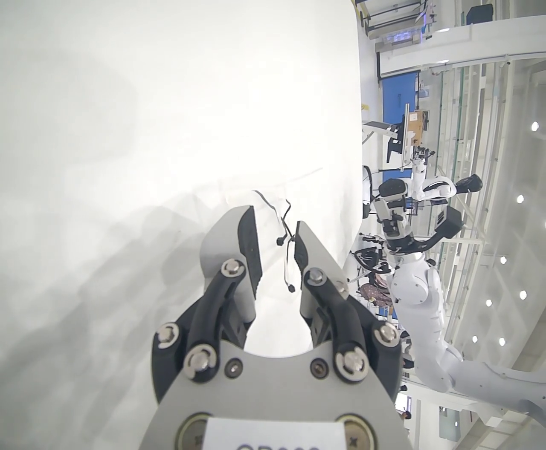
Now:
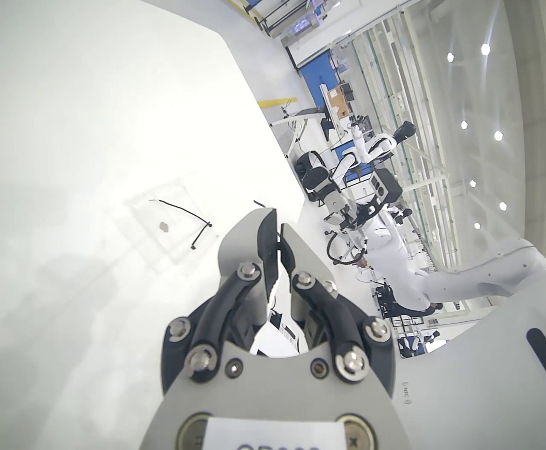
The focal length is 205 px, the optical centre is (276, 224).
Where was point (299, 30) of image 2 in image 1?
[398, 40]
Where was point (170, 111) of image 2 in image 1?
[300, 72]
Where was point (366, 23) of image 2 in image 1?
[467, 59]
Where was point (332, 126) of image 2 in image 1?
[399, 149]
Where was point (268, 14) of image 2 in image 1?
[375, 13]
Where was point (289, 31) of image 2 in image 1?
[387, 38]
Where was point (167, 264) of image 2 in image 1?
hidden
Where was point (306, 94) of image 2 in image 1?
[378, 107]
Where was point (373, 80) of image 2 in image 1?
[450, 118]
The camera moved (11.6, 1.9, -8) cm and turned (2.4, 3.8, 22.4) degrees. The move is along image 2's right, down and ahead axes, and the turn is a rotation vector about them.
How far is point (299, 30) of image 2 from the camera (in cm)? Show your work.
In image 1: (398, 40)
Lens distortion: too large to triangulate
Depth ~ 403.6 cm
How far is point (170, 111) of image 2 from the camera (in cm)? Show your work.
In image 1: (300, 72)
Lens distortion: too large to triangulate
Depth ~ 32.5 cm
